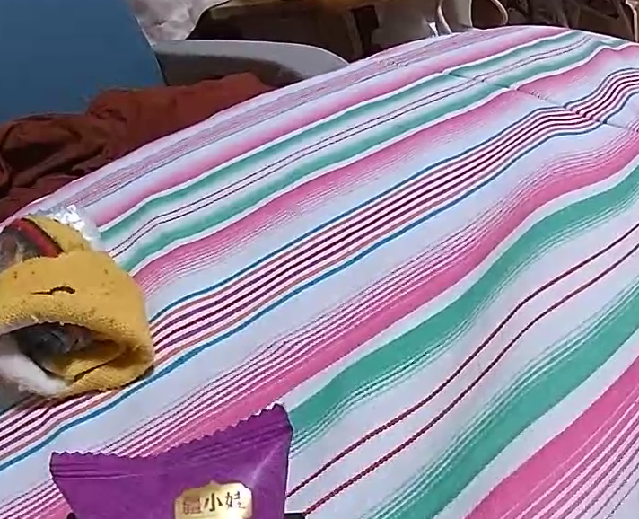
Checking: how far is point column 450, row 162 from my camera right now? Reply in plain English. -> Roughly 0.269 m.
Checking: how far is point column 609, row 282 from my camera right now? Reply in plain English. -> Roughly 0.176 m.
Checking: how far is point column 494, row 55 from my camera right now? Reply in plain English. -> Roughly 0.426 m.
